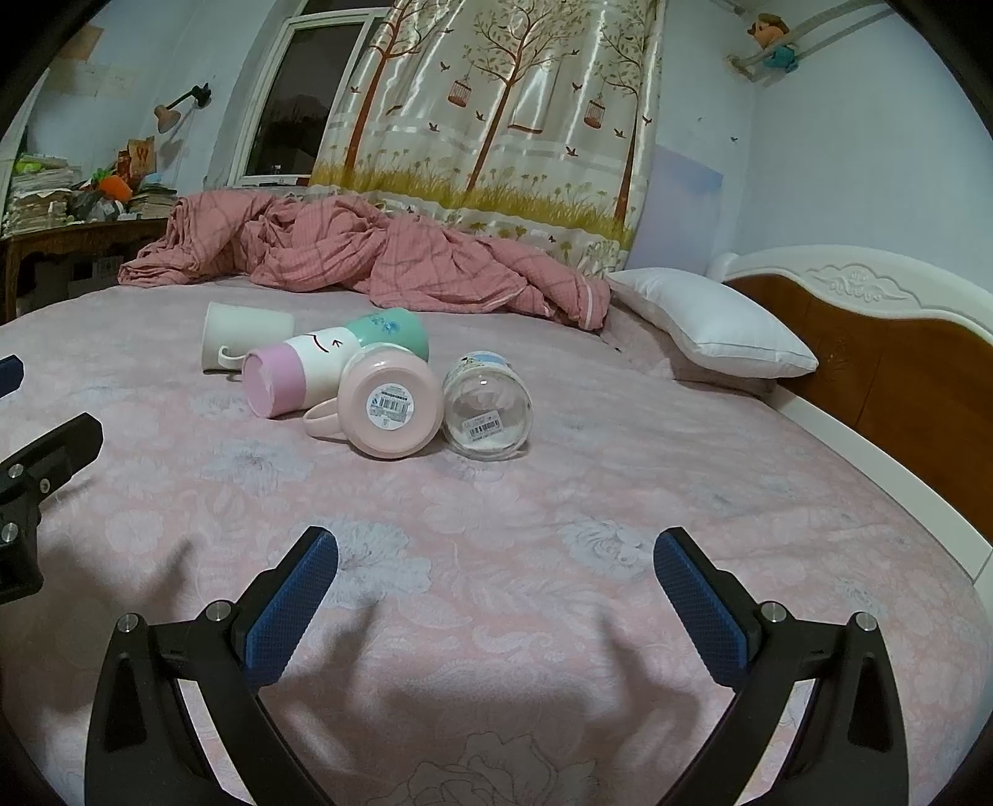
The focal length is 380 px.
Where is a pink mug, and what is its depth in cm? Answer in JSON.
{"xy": [388, 403], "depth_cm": 27.0}
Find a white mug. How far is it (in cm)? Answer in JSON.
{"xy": [249, 335], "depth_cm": 34.4}
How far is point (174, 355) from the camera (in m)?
0.36
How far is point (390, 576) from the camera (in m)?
0.17
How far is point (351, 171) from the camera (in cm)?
108.7
